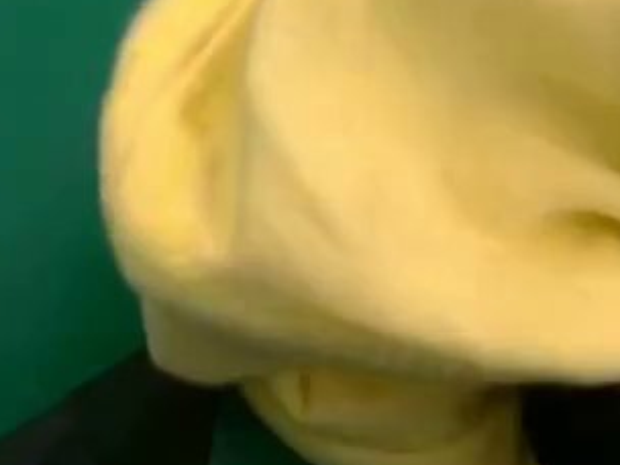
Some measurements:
Determine whether the spot at x=498, y=180 or the spot at x=74, y=253 is closer to the camera.
Answer:
spot at x=498, y=180
Determine whether the spot at x=207, y=386 or the spot at x=306, y=300 is closer to the camera.
Answer:
spot at x=306, y=300
How far away from the viewer does the spot at x=543, y=156 sit in m?
Answer:
0.075
How far is it from the spot at x=588, y=300 over to the spot at x=306, y=300 in m?
Answer:
0.032
Estimate depth: the spot at x=588, y=300. I need it in m.
Answer:
0.073
Distance of the spot at x=531, y=211 from the lens in m?
Answer:
0.075
